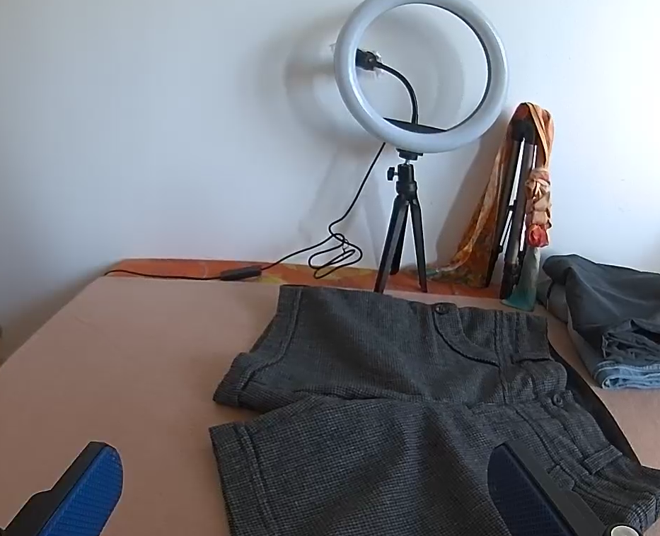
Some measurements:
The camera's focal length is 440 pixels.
Input: Which of the two, the point at [13, 196] or the pink-covered table located at [102, 372], is further from the camera?
Output: Probably the point at [13, 196].
Input: Where along the depth axis is the point at [172, 33], counting from the camera?
Output: The camera is 0.620 metres from the point at [172, 33].
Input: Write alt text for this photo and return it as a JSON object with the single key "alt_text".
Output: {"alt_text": "Dark grey woven shorts laid on a pink surface, with a ring light on a small tripod and folded clothes behind them."}
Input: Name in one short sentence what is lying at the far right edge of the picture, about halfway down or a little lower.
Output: It is a small pile of folded dark and blue clothes.
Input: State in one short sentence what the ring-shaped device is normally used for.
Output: It is normally used to give even lighting for photos or videos.
Input: Does the point at [229, 0] sit beyond the 1.4 metres mark from the camera? (Y/N)
Output: N
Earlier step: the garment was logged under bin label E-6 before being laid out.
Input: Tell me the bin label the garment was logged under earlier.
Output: Bin label E-6
Input: Farther one, the point at [344, 358] or the point at [238, 179]?
Output: The point at [238, 179] is further.
